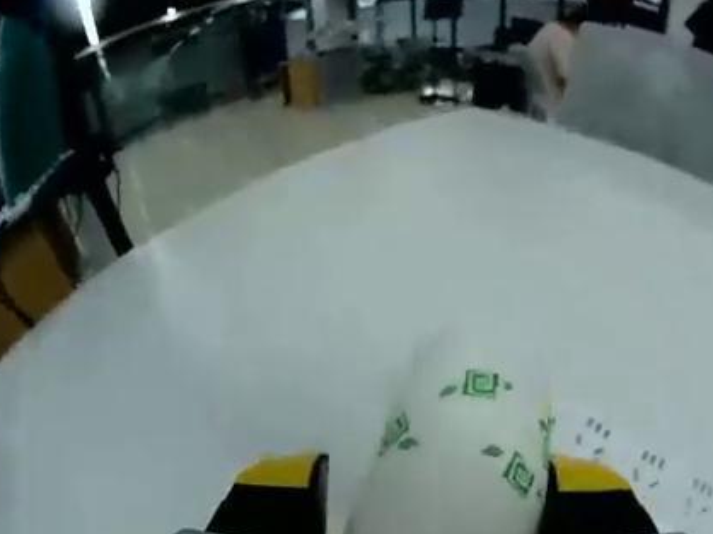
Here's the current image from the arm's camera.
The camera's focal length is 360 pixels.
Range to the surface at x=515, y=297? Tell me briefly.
It's 0.9 ft away.

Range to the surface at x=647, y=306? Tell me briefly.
It's 0.8 ft away.

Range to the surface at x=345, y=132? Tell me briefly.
It's 11.9 ft away.

